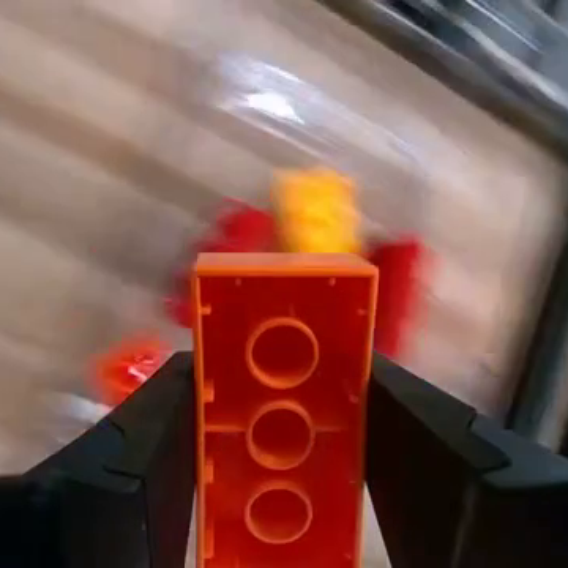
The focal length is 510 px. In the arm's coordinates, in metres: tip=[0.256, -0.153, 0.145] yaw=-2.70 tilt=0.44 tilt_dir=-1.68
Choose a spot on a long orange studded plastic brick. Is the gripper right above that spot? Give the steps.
Long orange studded plastic brick: pixel (284, 414)
Where the gripper would land: (281, 370)
Gap right in the image ≈ -0.005 m
Gap up in the image ≈ -0.004 m
Image right, in the arm's axes = (cos(yaw), sin(yaw)) = (cos(-2.70), sin(-2.70)) = (-0.904, -0.427)
Image up, in the arm's axes = (-sin(yaw), cos(yaw)) = (0.427, -0.904)
Move = gap right × image right + gap up × image up = -0.005 × (-0.904, -0.427) + (-0.004) × (0.427, -0.904) = (0.003, 0.006) m
Target = tip + move = (0.256, -0.153) + (0.003, 0.006) = (0.259, -0.147) m
Distance to move = √(0.003² + 0.006²) = 0.007 m
Lined up (within 0.02 m)? 0.007 < 0.02, so yes
